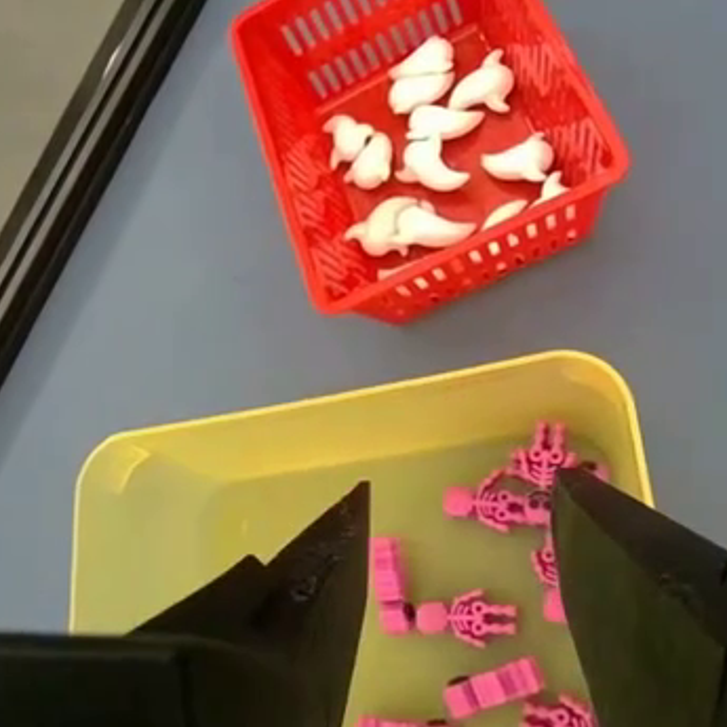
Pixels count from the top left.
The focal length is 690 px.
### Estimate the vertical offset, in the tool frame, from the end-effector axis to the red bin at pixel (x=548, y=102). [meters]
The TCP, moving up or down in the tool frame to center on the red bin at pixel (x=548, y=102), needs to go 0.068 meters up.

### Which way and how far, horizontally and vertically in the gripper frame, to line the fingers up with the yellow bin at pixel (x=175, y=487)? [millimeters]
The sideways and vertical offset from the gripper's axis to the yellow bin at pixel (x=175, y=487) is 91 millimeters to the left and 74 millimeters down.

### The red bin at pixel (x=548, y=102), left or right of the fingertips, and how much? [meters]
The left/right displacement of the red bin at pixel (x=548, y=102) relative to the tool tip is 0.053 meters to the right.

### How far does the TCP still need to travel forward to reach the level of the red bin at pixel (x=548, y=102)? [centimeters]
Counting only the direction the gripper points, the red bin at pixel (x=548, y=102) is ahead of the jaw tips by 18.2 centimeters.

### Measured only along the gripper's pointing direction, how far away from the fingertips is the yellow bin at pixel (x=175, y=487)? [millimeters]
The remaining forward travel before the fingers are even with the yellow bin at pixel (x=175, y=487) is 141 millimeters.

